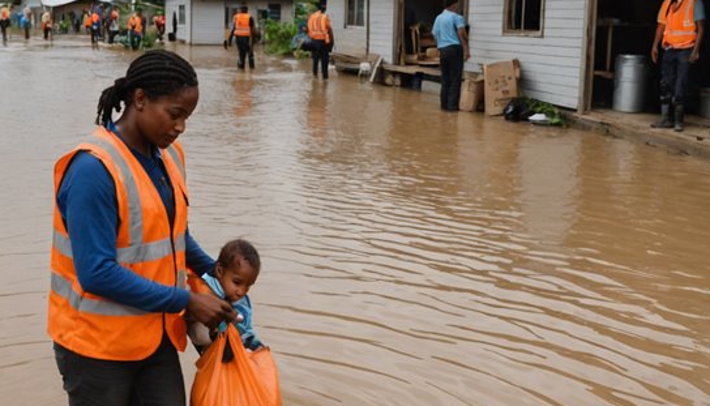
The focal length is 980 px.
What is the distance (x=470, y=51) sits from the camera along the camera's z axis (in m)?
19.4

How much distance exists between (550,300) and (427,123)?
30.5 ft

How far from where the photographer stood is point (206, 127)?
14.4 metres

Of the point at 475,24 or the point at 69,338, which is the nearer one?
the point at 69,338

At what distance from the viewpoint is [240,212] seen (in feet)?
27.9

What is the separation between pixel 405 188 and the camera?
390 inches

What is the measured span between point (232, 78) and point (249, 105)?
7.18 meters

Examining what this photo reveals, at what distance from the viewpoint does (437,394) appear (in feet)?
15.6

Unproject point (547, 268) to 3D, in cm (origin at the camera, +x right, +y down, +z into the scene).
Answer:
(132, 45, 700)

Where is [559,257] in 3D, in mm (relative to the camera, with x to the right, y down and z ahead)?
(1457, 395, 7281)

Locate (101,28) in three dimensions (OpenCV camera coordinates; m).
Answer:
(-13.88, -9.61, 52.46)

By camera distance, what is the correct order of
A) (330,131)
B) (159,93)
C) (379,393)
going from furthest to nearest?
(330,131)
(379,393)
(159,93)

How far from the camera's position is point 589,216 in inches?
342

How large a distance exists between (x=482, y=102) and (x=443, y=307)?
11575mm

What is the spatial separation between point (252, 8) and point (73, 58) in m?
14.5

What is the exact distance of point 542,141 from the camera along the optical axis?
13.5 m

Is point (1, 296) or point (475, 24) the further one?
point (475, 24)

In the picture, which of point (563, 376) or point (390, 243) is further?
point (390, 243)

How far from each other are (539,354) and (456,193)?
4386mm

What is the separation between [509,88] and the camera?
1668cm

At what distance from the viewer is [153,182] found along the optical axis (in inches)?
120

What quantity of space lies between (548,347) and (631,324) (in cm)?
68

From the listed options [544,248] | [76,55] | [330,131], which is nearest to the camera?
[544,248]
